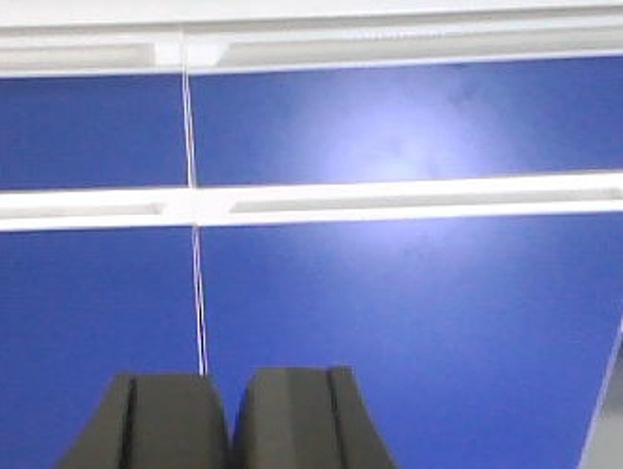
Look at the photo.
<question>How far does the camera sit from the spot at pixel <527, 102>?</question>
<answer>0.729 m</answer>
<question>In this image, is the spot at pixel <595, 257> over 1 m away from the camera?</question>
<answer>nope</answer>
<question>Report the depth value at the spot at pixel <221, 4>.</question>
<answer>0.637 m</answer>
<question>Quick one: depth of the spot at pixel <544, 251>?</question>
<answer>0.819 m</answer>
<question>Distance of the spot at pixel <25, 275> from the lens?</question>
<answer>0.787 m</answer>
